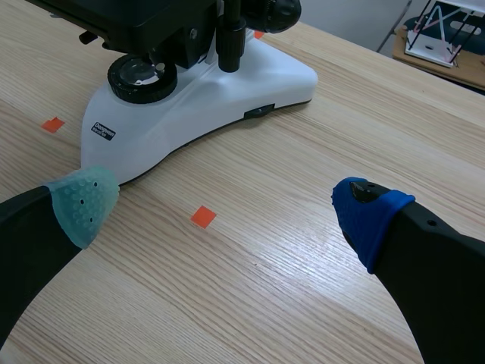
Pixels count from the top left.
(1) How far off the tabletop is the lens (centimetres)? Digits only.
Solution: 27.7
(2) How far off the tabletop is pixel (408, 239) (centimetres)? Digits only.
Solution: 20.3
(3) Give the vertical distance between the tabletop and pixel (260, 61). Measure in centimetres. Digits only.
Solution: 5.7
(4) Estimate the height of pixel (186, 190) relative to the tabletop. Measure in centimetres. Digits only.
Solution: 0.0
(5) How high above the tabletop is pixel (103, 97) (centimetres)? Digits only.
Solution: 6.7
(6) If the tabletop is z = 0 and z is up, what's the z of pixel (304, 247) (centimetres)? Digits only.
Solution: 0.0
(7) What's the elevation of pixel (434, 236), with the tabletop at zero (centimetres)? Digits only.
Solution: 21.3
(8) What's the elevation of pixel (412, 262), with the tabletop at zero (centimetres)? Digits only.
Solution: 20.1
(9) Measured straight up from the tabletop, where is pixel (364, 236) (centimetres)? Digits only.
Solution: 18.7
